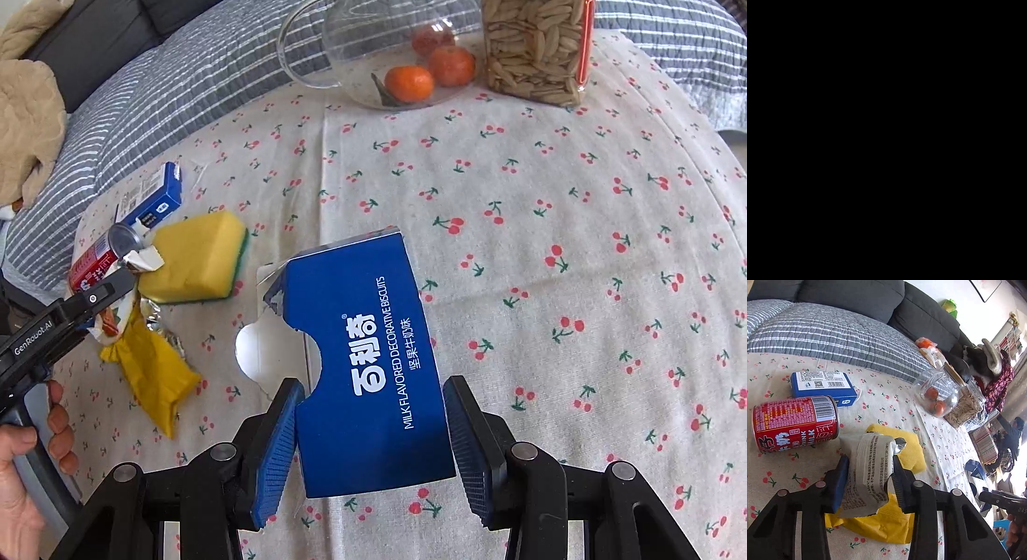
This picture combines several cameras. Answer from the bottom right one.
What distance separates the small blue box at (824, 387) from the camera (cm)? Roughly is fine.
I'd say 16 centimeters.

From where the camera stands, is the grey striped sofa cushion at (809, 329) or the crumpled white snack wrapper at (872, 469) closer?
The crumpled white snack wrapper.

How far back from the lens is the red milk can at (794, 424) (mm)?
The camera is 91 millimeters from the red milk can at (794, 424).

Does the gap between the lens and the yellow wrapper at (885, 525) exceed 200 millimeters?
no

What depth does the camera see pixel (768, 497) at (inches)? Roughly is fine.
3 inches, roughly.

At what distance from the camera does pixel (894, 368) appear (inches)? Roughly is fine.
It's roughly 13 inches from the lens.

